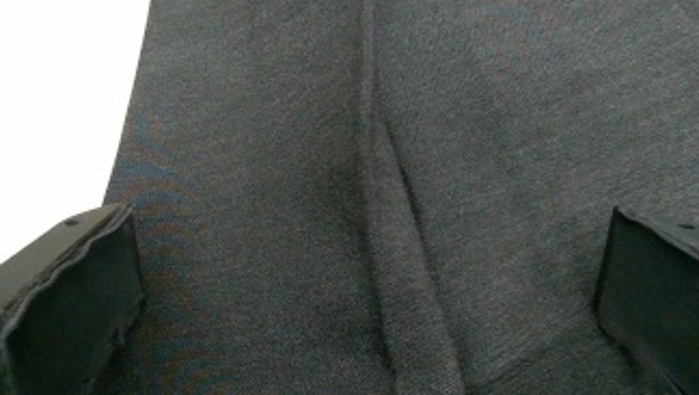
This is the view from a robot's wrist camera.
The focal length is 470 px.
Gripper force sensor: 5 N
1. In the actual world, the fabric at (300, 156) is how far from the point at (307, 387)?
My estimate is 5.6 centimetres.
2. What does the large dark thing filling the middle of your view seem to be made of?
Woven fabric
3. Which of the fabric at (300, 156) and the point at (602, 9) is at the greater distance from the camera?
The farther one is the point at (602, 9).
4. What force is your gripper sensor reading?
5 N
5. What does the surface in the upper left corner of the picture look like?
It is a plain, bright white surface.
6. Depth of the point at (294, 238) from the viewer?
11.2 centimetres, roughly.
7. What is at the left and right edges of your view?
Your gripper's fingers
